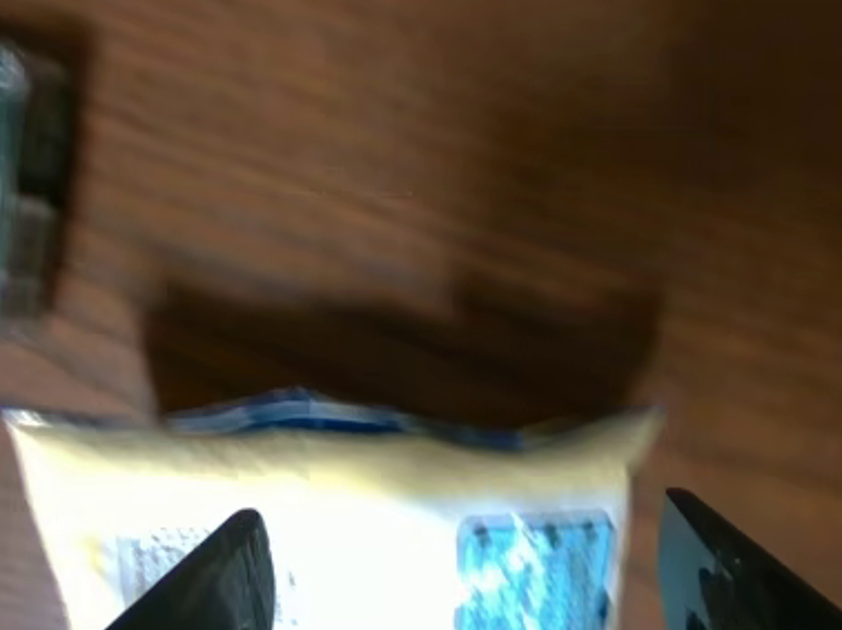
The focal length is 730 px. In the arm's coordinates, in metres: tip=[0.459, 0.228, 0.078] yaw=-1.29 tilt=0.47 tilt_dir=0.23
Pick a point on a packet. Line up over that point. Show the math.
Packet: pixel (431, 510)
Where the gripper would land: (439, 501)
Offset right in the image ≈ -0.002 m
Offset up in the image ≈ -0.002 m
Image right, in the arm's axes = (cos(yaw), sin(yaw)) = (cos(-1.29), sin(-1.29)) = (0.277, -0.961)
Image up, in the arm's axes = (-sin(yaw), cos(yaw)) = (0.961, 0.277)
Move = offset right · image right + offset up · image up = -0.002 · (0.277, -0.961) + (-0.002) · (0.961, 0.277) = (-0.002, 0.001) m
Goal = tip + move = (0.459, 0.228) + (-0.002, 0.001) = (0.457, 0.229) m
Distance to move = √((-0.002)² + 0.001²) = 0.002 m
Lined up to begin with (within 0.02 m)? 0.002 < 0.02, so yes
